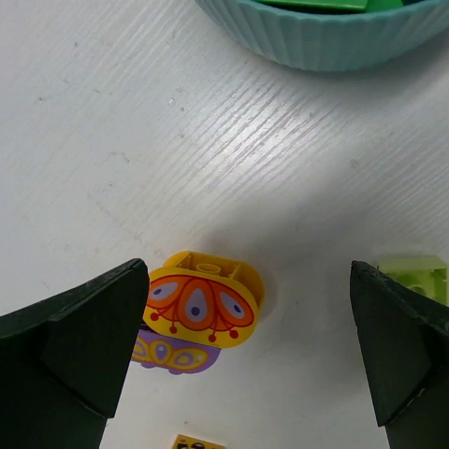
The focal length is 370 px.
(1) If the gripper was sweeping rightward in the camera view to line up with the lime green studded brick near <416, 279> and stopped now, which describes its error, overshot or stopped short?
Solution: Stopped short.
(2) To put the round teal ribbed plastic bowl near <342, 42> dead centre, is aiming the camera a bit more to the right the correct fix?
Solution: Yes.
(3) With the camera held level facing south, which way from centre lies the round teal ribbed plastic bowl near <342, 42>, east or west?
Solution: West.
